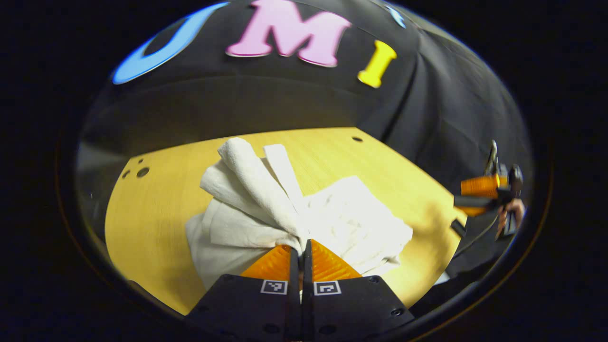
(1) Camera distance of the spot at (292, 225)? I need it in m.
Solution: 0.118 meters.
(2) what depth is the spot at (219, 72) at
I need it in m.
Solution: 0.244 meters.
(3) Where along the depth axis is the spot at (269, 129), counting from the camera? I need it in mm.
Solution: 503 millimeters.
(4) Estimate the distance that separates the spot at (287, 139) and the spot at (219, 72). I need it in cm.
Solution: 34.1 centimeters.
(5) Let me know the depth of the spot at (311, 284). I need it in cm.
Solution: 6.2 centimeters.
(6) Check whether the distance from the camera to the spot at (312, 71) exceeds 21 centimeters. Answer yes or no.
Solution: Yes.
